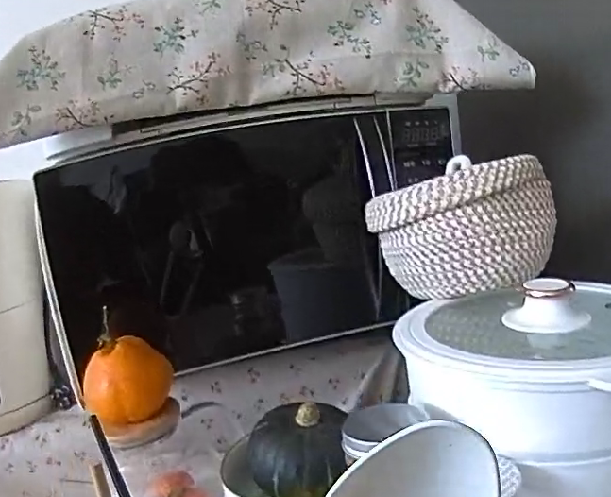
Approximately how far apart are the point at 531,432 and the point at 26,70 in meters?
0.526

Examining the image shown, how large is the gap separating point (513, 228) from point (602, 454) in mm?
203

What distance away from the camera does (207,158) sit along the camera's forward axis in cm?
57.8

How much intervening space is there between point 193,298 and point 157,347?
0.204 feet

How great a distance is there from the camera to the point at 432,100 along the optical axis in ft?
3.236

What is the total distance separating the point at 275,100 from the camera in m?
0.582

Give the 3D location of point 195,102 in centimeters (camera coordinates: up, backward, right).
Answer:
(14.6, -55.2, -10.7)

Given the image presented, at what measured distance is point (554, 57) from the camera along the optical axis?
2.294 ft

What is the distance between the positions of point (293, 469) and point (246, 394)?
0.229 metres

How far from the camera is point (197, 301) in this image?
0.594m

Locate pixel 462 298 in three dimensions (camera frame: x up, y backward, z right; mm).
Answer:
(-40, -487, 134)

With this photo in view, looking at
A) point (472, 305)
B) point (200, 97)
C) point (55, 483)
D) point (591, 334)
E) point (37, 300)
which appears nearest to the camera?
point (591, 334)

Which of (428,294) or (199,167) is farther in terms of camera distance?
(199,167)

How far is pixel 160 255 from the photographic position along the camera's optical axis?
1.896 feet

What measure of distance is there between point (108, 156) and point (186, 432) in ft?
0.907

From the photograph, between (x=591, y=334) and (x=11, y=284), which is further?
(x=11, y=284)

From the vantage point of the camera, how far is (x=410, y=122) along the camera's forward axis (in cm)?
62.3

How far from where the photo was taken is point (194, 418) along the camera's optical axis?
511mm

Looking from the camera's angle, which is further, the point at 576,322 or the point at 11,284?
the point at 11,284

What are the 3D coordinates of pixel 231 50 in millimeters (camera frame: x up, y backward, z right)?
(199, -552, -76)

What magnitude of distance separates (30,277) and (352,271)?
0.381m

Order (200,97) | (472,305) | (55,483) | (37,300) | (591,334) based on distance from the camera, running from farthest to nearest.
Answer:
(37,300) > (55,483) > (200,97) > (472,305) > (591,334)

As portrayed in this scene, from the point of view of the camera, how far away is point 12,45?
1.632 ft
